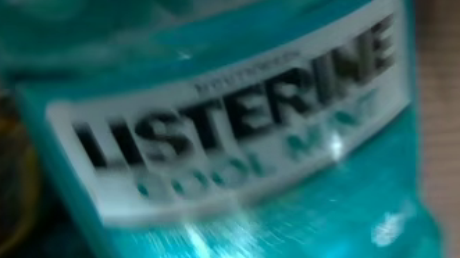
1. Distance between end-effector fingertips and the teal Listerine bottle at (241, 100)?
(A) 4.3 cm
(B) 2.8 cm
A
